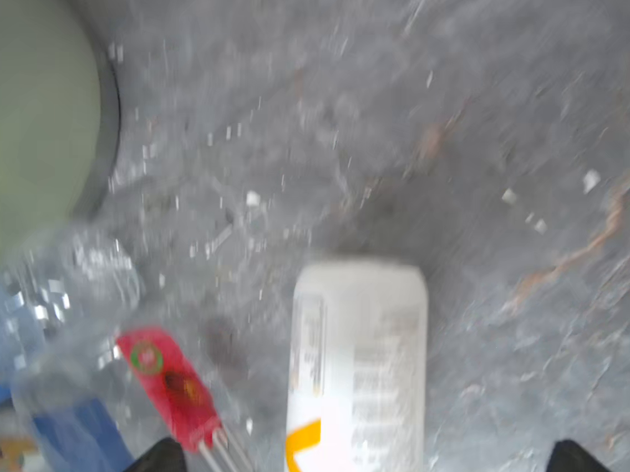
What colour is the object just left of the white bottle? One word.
Red

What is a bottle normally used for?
A bottle is normally used to hold and store liquids.

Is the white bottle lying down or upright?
The white bottle appears to be lying down.

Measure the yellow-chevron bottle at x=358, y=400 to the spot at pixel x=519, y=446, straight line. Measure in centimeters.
about 11.1 cm

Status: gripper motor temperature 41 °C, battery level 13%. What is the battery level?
13%

